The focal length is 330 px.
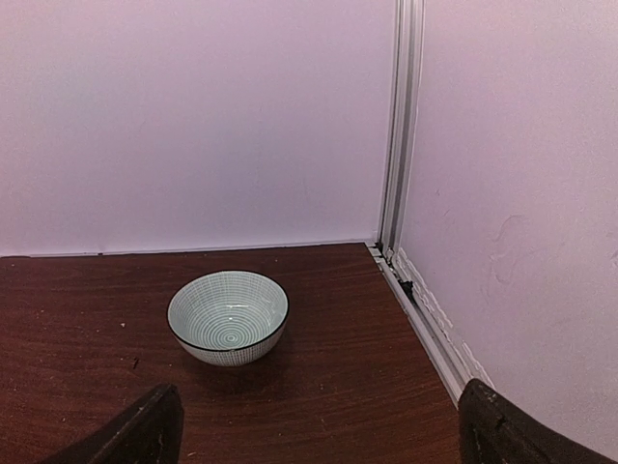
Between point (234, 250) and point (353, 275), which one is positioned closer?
point (353, 275)

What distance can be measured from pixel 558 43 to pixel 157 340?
467mm

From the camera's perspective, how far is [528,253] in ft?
0.82

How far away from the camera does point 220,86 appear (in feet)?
1.33

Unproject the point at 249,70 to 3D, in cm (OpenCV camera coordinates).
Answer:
(-8.7, -21.6, 40.1)

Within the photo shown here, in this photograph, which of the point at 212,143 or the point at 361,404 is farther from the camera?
the point at 212,143

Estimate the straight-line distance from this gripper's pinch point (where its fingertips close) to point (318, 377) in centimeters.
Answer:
20.7

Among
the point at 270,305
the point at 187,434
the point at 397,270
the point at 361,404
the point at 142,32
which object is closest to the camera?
the point at 187,434

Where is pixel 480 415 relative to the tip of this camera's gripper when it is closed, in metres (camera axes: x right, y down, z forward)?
(0.047, -0.001, -0.016)

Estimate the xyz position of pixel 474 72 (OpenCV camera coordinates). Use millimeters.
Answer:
(173, -168, 295)

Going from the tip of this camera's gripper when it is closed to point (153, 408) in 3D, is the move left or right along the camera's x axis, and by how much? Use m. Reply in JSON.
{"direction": "left", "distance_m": 0.047}

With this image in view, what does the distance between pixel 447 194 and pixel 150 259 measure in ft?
1.39

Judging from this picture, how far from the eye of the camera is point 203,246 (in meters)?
0.50

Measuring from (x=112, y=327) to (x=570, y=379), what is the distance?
18.05 inches

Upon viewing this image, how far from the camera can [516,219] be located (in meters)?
0.27

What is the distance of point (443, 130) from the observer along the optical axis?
1.220 ft

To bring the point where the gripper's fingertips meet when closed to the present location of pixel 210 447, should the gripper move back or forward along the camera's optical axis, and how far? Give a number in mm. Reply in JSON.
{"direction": "forward", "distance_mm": 118}

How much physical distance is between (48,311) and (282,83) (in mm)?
440

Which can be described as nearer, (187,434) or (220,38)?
(187,434)

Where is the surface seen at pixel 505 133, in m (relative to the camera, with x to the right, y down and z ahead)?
(0.182, -0.091, 0.265)

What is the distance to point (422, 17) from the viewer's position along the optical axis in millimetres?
369

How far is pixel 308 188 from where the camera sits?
0.49 meters

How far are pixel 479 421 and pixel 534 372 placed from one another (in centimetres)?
23.0

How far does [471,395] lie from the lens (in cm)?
8.4

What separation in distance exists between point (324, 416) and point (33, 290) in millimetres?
438

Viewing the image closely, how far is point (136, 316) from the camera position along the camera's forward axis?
338 millimetres

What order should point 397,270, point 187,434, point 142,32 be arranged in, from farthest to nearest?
point 397,270
point 142,32
point 187,434
